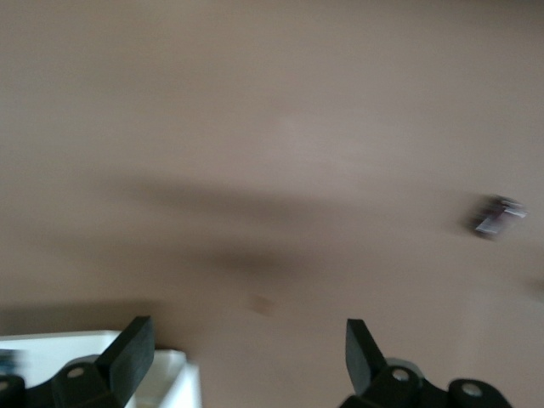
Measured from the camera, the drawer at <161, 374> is 43.4 cm away.
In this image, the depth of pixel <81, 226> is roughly 45.5 cm.
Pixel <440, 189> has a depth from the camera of 41.8 cm.
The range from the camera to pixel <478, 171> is 41.2 cm.
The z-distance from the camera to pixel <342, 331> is 44.8 cm.
